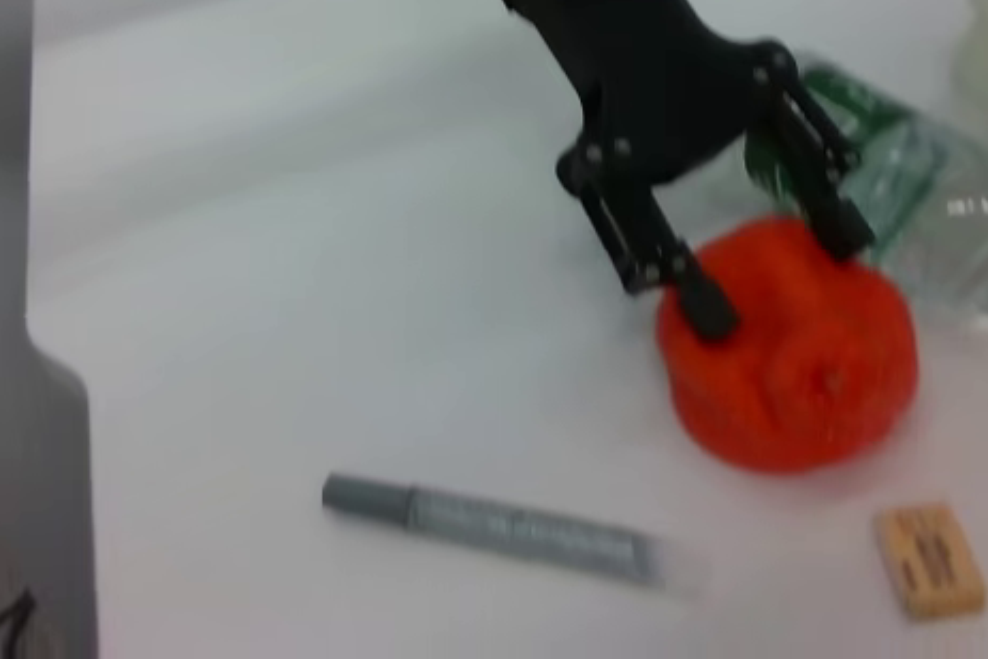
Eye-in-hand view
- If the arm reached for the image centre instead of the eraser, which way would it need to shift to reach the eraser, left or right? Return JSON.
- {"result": "right"}
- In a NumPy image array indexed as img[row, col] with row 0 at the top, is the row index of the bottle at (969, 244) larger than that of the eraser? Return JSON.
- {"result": "no"}
